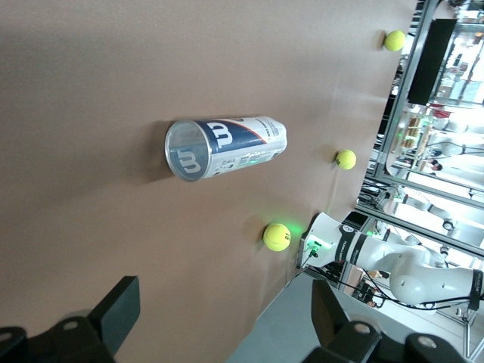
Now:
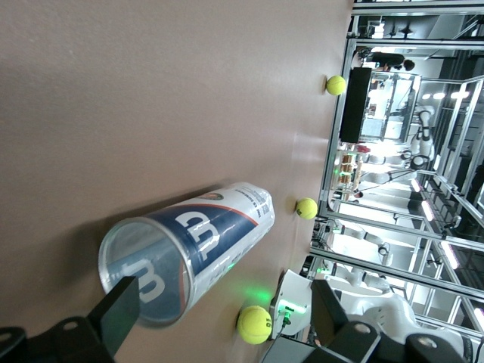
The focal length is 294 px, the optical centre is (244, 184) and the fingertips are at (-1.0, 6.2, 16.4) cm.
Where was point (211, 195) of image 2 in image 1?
[236, 118]
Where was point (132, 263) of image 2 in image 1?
[184, 151]
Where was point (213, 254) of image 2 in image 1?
[226, 147]
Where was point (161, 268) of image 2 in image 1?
[199, 158]
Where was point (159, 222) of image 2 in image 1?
[198, 124]
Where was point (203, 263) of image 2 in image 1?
[218, 149]
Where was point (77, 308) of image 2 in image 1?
[152, 169]
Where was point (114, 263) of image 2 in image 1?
[173, 148]
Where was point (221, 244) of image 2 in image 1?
[232, 144]
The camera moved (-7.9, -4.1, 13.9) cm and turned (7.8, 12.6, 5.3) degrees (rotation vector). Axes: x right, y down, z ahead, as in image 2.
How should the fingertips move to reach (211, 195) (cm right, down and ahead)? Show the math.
Same point in image 1: (236, 118)
Lens distortion: small
With the camera's turn undone = (236, 118) rotated by (-7.8, -12.6, -5.3) degrees = (166, 162)
Shift in x = 166 − 211 = -45 px
Pixels from centre = 166 − 244 = -78 px
Depth = (focal length × move right − pixels from centre × move ahead) ÷ shift = (294 × (-7.9) − (-78) × 13.9) ÷ (-45) = (-2322.6 − (-1084.2)) ÷ (-45) = -1238.4 ÷ (-45) = 27.5 cm
Right of the camera = (x − centre x) × depth ÷ focal length = (211 − 244) × 27.5 ÷ 294 = -3.1 cm
Down from the camera = (y − centre y) × depth ÷ focal length = (195 − 184) × 27.5 ÷ 294 = 1.0 cm
Offset = (right, down, depth) − fingertips = (-3.1, 1.0, 27.5) − (-1.0, 6.2, 16.4) = (-2.1, -5.2, 11.1) cm
Would the fingertips close on that exact spot? no
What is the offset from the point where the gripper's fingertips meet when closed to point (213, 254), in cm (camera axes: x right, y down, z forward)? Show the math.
Same point in image 1: (226, 147)
Lens distortion: small
With the camera's turn undone = (226, 147) rotated by (-7.8, -12.6, -5.3) degrees = (158, 192)
Shift in y = 192 − 254 = -62 px
Pixels from centre = 192 − 184 = 8 px
Depth = (focal length × move down − pixels from centre × move ahead) ÷ shift = (294 × (-4.1) − 8 × 13.9) ÷ (-62) = (-1205.4 − 111.2) ÷ (-62) = -1316.6 ÷ (-62) = 21.2 cm
Right of the camera = (x − centre x) × depth ÷ focal length = (213 − 244) × 21.2 ÷ 294 = -2.2 cm
Down from the camera = (y − centre y) × depth ÷ focal length = (254 − 184) × 21.2 ÷ 294 = 5.0 cm
Offset = (right, down, depth) − fingertips = (-2.2, 5.0, 21.2) − (-1.0, 6.2, 16.4) = (-1.2, -1.2, 4.8) cm
Would the fingertips close on that exact spot? no
